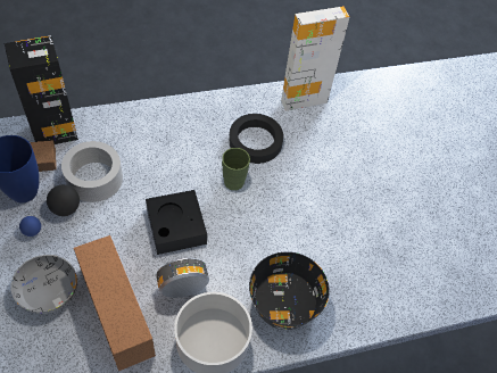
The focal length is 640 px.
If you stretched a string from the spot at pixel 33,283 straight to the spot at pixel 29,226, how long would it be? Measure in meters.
0.10

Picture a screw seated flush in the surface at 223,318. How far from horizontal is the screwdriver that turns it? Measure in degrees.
90

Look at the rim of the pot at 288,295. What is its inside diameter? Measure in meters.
0.13

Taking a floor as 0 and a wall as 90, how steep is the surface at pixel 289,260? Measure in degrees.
76

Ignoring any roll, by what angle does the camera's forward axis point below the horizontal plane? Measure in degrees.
56

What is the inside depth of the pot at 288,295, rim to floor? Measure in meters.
0.05

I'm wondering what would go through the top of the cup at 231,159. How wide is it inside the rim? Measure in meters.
0.05

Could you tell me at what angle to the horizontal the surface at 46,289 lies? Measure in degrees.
0

